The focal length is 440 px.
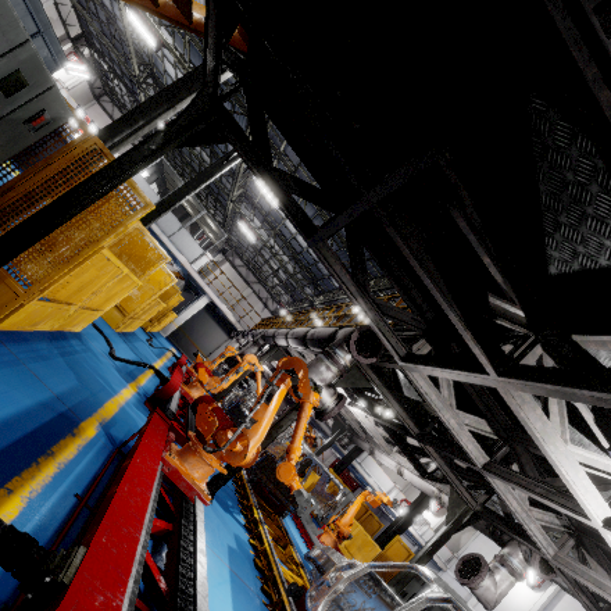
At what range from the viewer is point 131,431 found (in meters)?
6.54

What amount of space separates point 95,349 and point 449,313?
23.9 ft

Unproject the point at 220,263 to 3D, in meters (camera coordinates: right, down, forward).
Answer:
(-7.61, -3.63, 41.34)

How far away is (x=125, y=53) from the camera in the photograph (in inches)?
1105

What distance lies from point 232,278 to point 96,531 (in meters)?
39.8

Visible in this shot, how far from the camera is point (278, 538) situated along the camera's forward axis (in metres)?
8.71

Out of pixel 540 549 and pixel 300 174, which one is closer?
pixel 540 549

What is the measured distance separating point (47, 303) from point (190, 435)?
2397 mm

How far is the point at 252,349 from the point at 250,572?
9911 millimetres

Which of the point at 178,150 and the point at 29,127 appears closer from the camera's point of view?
the point at 29,127

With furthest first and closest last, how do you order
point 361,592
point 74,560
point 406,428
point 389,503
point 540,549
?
1. point 389,503
2. point 406,428
3. point 540,549
4. point 361,592
5. point 74,560

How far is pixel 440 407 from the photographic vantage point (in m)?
6.05

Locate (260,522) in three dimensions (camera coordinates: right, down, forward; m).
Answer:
(-0.83, 4.08, 8.01)

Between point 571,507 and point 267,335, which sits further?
point 267,335

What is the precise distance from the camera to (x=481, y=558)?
274 inches

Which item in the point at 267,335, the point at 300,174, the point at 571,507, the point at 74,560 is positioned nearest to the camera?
the point at 74,560

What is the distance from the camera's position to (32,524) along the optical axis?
2.95 metres

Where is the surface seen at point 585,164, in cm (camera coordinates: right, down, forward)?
(183, -91, 289)

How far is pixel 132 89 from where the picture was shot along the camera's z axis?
105ft

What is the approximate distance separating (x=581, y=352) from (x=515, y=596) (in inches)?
1249

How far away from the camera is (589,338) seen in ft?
11.6

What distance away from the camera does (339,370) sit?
698 centimetres

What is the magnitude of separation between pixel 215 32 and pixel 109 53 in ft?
104
